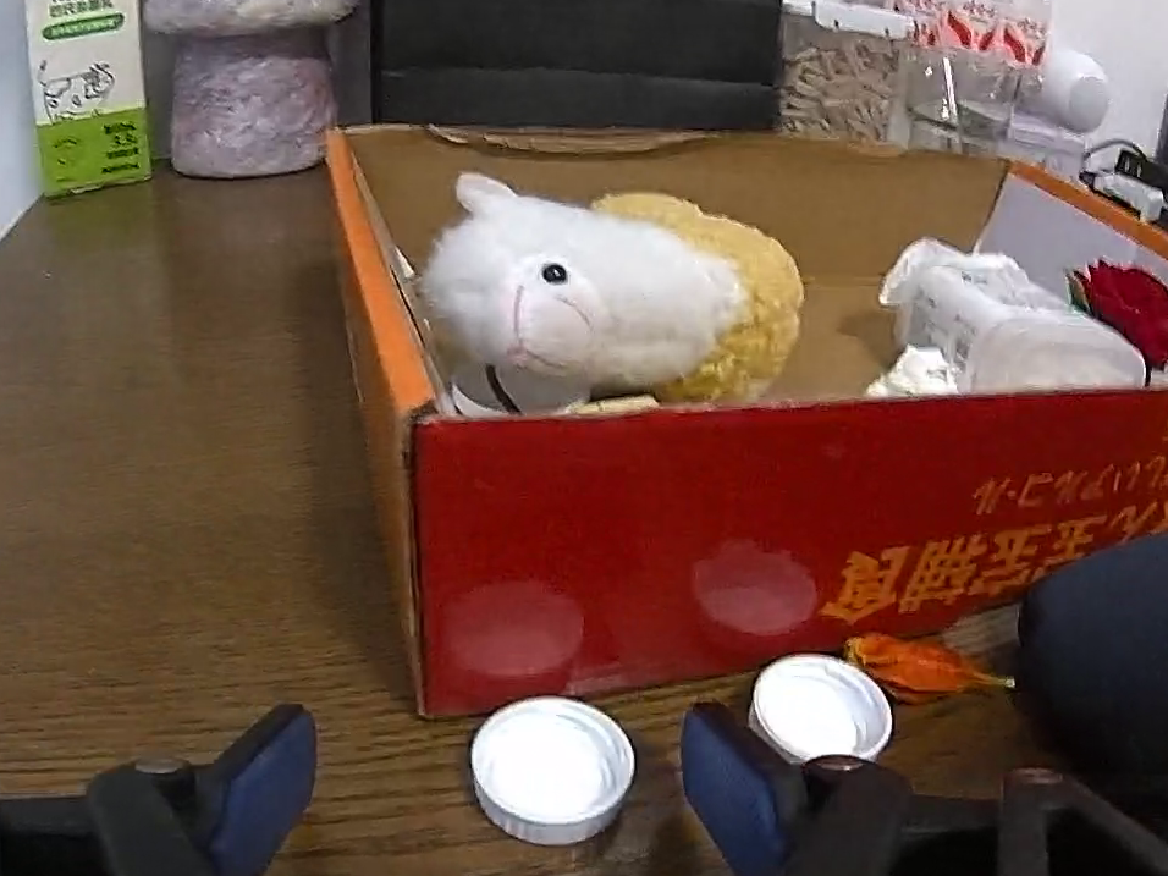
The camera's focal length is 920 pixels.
Edge to edge, how wide is the round white lid near (551, 761) (m)?
0.030
Report the depth value at the round white lid near (551, 761). (Unit: m)
0.168
